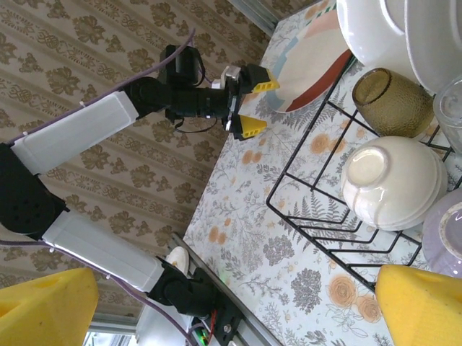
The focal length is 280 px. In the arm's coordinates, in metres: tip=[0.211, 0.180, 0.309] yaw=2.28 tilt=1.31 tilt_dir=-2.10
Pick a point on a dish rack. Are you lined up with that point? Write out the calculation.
Dish rack: at (310, 217)
Going straight down, the gripper lands: right of the image
Gap right in the image ~ -0.156 m
Gap up in the image ~ 0.211 m
Image right, in the arm's axes = (cos(yaw), sin(yaw)) = (cos(2.28), sin(2.28)) = (-0.651, 0.759)
Image up, in the arm's axes = (-sin(yaw), cos(yaw)) = (-0.759, -0.651)
Move = gap right * image right + gap up * image up = -0.156 * (-0.651, 0.759) + 0.211 * (-0.759, -0.651) = (-0.059, -0.256) m
Target = tip + move = (0.211, 0.180) + (-0.059, -0.256) = (0.152, -0.076) m
Distance to move = sqrt((-0.059)**2 + (-0.256)**2) = 0.263 m
Lined up (within 0.02 m)? 0.263 >= 0.02, so no
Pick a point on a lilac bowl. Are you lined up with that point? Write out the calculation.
Lilac bowl: at (444, 233)
Going straight down, the gripper lands: right of the image
Gap right in the image ~ 0.021 m (measured parallel to the ground, though from here the point appears left of the landing spot)
Gap up in the image ~ 0.075 m
Image right, in the arm's axes = (cos(yaw), sin(yaw)) = (cos(2.28), sin(2.28)) = (-0.651, 0.759)
Image up, in the arm's axes = (-sin(yaw), cos(yaw)) = (-0.759, -0.651)
Move = gap right * image right + gap up * image up = 0.021 * (-0.651, 0.759) + 0.075 * (-0.759, -0.651) = (-0.071, -0.033) m
Target = tip + move = (0.211, 0.180) + (-0.071, -0.033) = (0.140, 0.147) m
Distance to move = sqrt((-0.071)**2 + (-0.033)**2) = 0.078 m
Lined up (within 0.02 m)? 0.078 >= 0.02, so no
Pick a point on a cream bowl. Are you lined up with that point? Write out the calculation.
Cream bowl: at (393, 184)
Going straight down, the gripper lands: right of the image
Gap right in the image ~ 0.001 m
Gap up in the image ~ 0.144 m
Image right, in the arm's axes = (cos(yaw), sin(yaw)) = (cos(2.28), sin(2.28)) = (-0.651, 0.759)
Image up, in the arm's axes = (-sin(yaw), cos(yaw)) = (-0.759, -0.651)
Move = gap right * image right + gap up * image up = 0.001 * (-0.651, 0.759) + 0.144 * (-0.759, -0.651) = (-0.110, -0.093) m
Target = tip + move = (0.211, 0.180) + (-0.110, -0.093) = (0.101, 0.087) m
Distance to move = sqrt((-0.110)**2 + (-0.093)**2) = 0.144 m
Lined up (within 0.02 m)? 0.144 >= 0.02, so no
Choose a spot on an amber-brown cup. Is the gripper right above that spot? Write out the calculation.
Amber-brown cup: at (393, 101)
Going straight down, the gripper lands: right of the image
Gap right in the image ~ 0.043 m (measured parallel to the ground, though from here the point appears left of the landing spot)
Gap up in the image ~ 0.230 m
Image right, in the arm's axes = (cos(yaw), sin(yaw)) = (cos(2.28), sin(2.28)) = (-0.651, 0.759)
Image up, in the arm's axes = (-sin(yaw), cos(yaw)) = (-0.759, -0.651)
Move = gap right * image right + gap up * image up = 0.043 * (-0.651, 0.759) + 0.230 * (-0.759, -0.651) = (-0.203, -0.117) m
Target = tip + move = (0.211, 0.180) + (-0.203, -0.117) = (0.008, 0.063) m
Distance to move = sqrt((-0.203)**2 + (-0.117)**2) = 0.234 m
Lined up (within 0.02 m)? 0.234 >= 0.02, so no
